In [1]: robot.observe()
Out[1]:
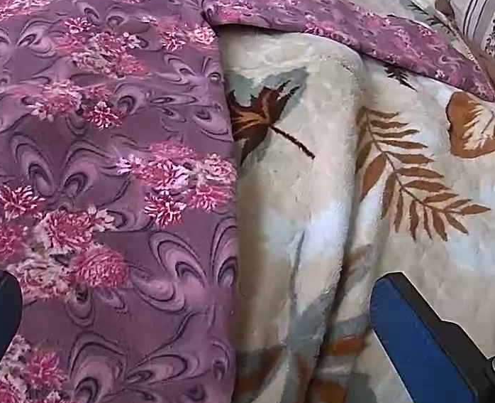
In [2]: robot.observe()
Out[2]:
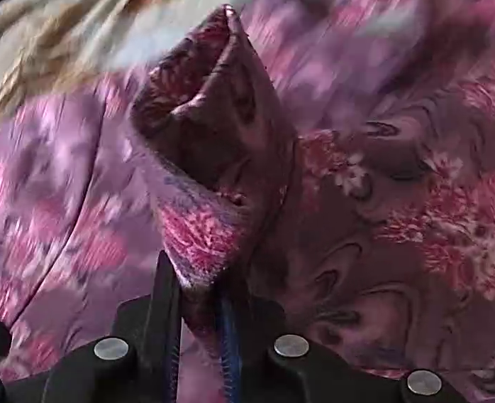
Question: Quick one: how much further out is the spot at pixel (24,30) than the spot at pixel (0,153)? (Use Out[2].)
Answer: Around 9.2 centimeters.

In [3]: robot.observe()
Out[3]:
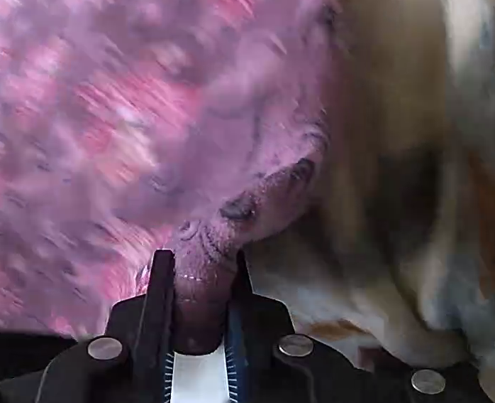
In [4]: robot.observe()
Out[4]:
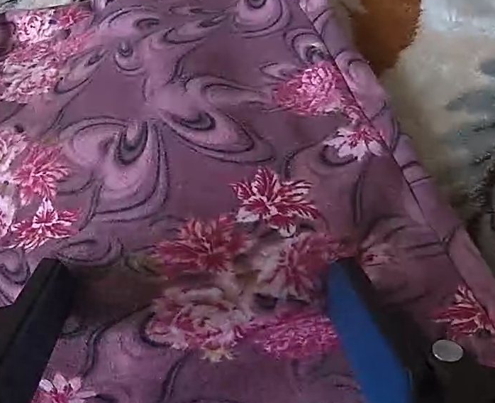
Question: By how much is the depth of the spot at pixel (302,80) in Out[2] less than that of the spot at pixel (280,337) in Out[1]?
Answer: 3.1 centimeters.

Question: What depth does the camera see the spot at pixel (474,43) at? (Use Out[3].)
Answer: Around 8.8 centimeters.

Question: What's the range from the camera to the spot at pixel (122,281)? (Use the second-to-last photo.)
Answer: Around 17.5 centimeters.

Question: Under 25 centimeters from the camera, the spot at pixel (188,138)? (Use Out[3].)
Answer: Yes.

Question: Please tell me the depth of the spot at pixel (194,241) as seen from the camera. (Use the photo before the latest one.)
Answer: Around 10.2 centimeters.

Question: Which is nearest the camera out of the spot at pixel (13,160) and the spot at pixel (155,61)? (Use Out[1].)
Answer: The spot at pixel (13,160).

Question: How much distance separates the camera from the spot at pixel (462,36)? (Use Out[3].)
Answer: Around 9.0 centimeters.

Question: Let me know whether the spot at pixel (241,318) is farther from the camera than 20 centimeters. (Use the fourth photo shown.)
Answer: No.

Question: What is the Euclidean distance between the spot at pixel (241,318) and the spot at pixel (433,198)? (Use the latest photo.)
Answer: Around 6.6 centimeters.

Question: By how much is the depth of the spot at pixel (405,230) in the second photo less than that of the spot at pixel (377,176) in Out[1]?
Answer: 15.0 centimeters.

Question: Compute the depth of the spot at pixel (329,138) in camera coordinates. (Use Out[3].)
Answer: Around 9.9 centimeters.

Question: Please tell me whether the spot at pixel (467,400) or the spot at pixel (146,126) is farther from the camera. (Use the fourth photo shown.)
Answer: The spot at pixel (146,126).

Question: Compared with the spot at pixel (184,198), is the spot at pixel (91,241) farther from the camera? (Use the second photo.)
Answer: Yes.

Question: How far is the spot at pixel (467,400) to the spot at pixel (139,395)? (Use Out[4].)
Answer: Around 7.9 centimeters.

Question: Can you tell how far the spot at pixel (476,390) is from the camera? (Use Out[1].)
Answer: Around 6.8 centimeters.

